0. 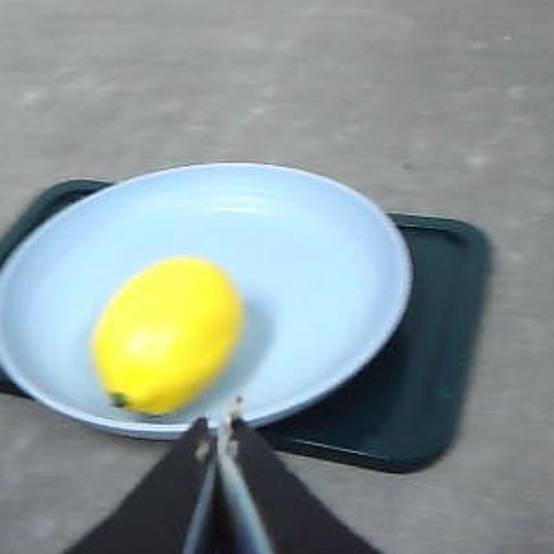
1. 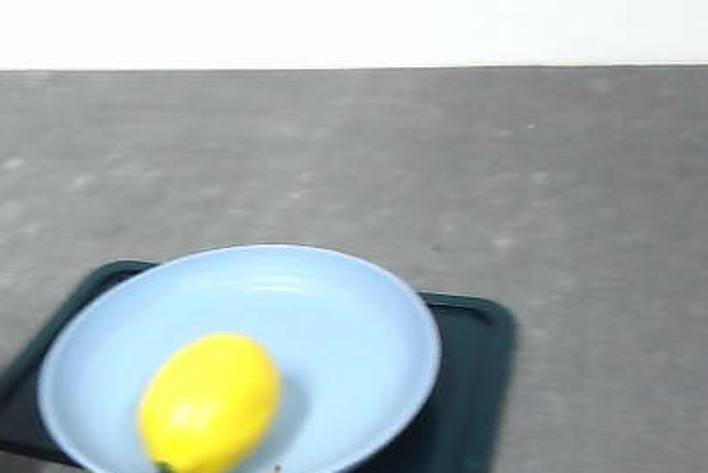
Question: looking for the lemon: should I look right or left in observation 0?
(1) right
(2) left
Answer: (2)

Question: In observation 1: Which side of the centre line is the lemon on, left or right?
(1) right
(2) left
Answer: (2)

